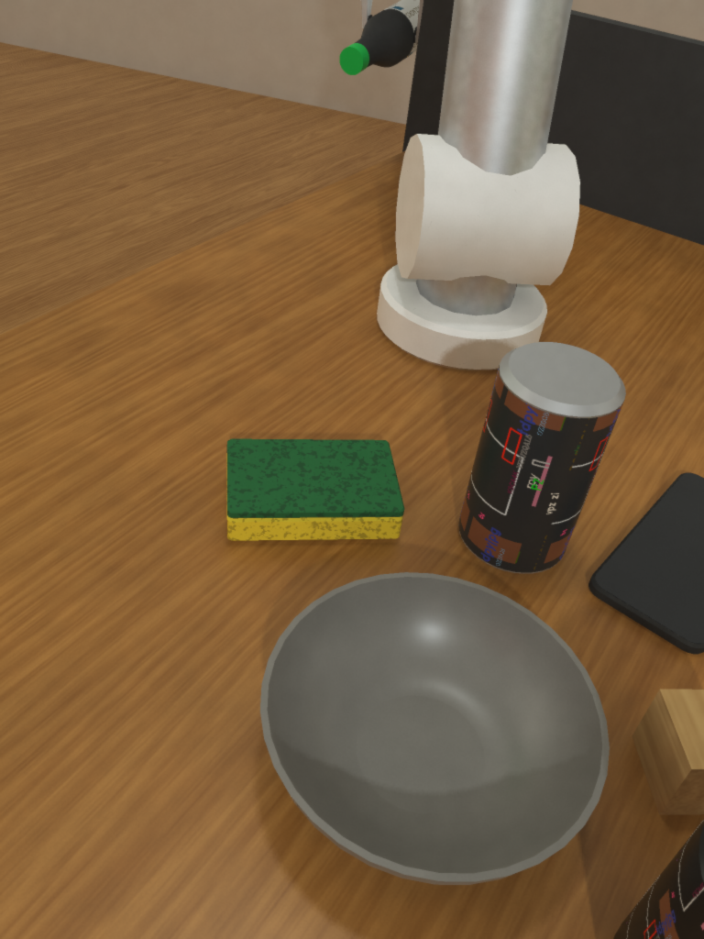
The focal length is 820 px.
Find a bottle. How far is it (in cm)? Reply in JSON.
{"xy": [383, 38], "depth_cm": 96.0}
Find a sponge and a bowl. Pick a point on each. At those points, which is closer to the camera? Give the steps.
Sponge: pixel (312, 490), depth ≈ 47.9 cm
Bowl: pixel (434, 728), depth ≈ 39.1 cm
Comparison: 39.1 < 47.9
Closer: bowl
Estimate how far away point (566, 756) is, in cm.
36.5
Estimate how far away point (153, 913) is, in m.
0.320
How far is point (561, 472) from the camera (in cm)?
42.4
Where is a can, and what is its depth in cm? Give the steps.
Pixel: (538, 454)
Opposite edges: (491, 565), (575, 346)
Size in the image = √((575 - 491)² + (565 - 346)²) = 235 px
Real size ≈ 13.2 cm
Depth = focal length · real size / size in the image = 820 · 13.2 / 235 = 46.1 cm
